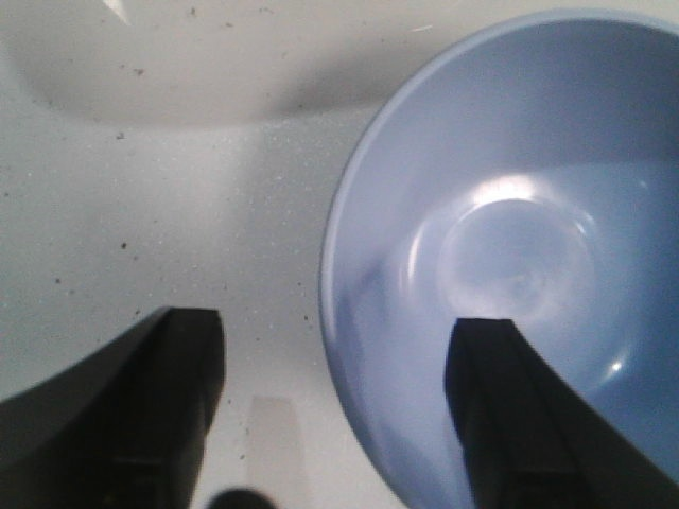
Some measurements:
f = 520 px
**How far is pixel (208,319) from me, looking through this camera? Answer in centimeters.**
10.6 cm

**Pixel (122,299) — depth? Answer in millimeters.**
174 mm

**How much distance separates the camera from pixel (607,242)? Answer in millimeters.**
180 mm

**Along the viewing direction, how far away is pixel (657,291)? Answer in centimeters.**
16.9 cm

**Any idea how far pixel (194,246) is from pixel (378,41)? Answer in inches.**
3.8 in

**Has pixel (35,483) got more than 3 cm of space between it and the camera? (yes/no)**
yes

